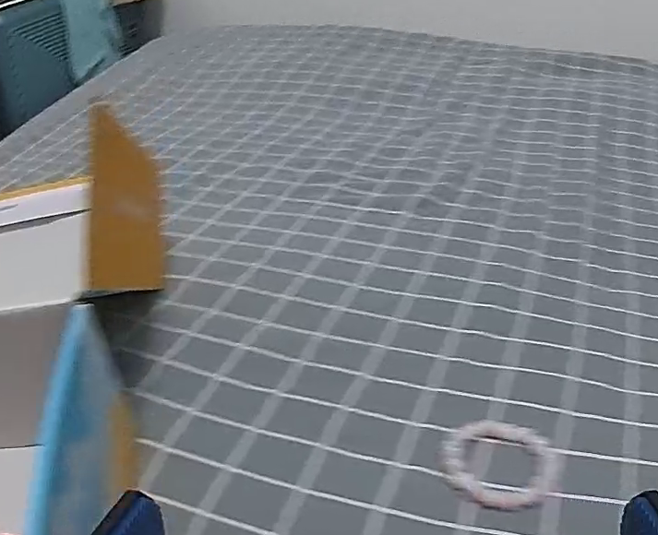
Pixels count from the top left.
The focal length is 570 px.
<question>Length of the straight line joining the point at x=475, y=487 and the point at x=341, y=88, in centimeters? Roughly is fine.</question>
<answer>79</answer>
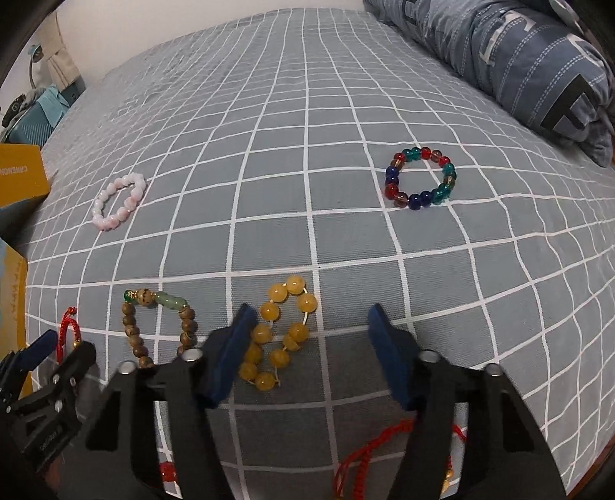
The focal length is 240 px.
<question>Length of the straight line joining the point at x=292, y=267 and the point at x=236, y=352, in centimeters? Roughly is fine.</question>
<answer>6</answer>
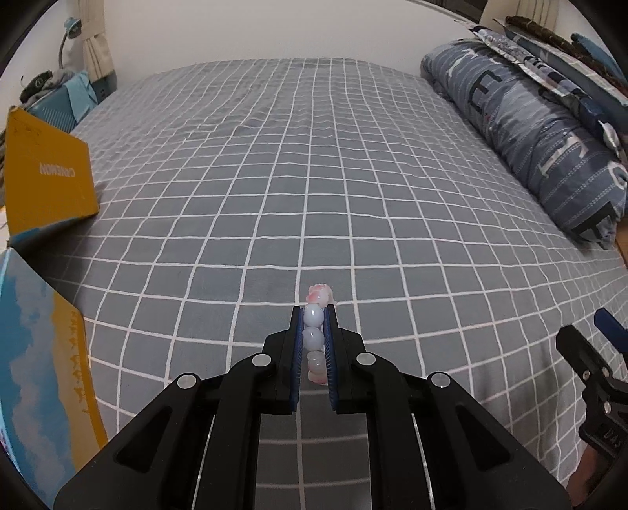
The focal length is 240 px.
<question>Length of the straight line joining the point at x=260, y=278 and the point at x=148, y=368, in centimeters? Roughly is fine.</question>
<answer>13</answer>
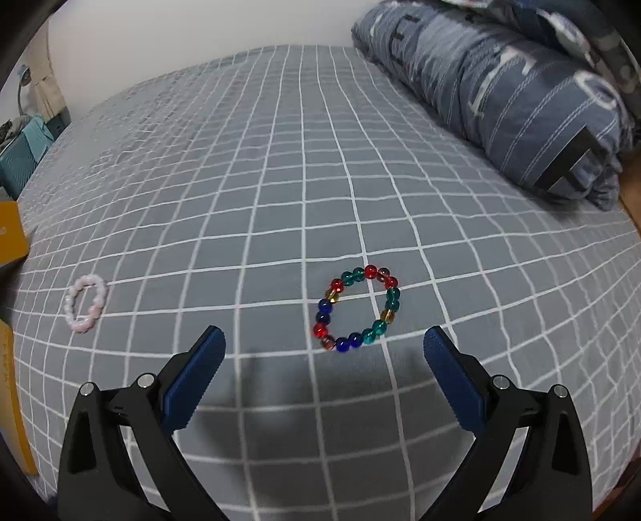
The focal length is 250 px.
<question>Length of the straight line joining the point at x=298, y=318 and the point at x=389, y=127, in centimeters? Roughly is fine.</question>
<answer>36</answer>
